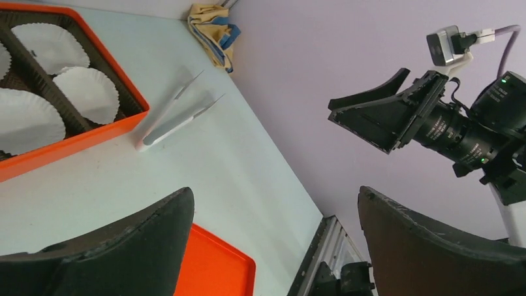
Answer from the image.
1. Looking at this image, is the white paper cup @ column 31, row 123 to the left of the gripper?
Yep
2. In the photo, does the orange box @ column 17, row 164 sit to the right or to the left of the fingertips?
left
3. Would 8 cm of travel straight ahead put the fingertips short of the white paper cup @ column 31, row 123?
Yep
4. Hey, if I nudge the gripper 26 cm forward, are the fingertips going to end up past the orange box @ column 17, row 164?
Yep
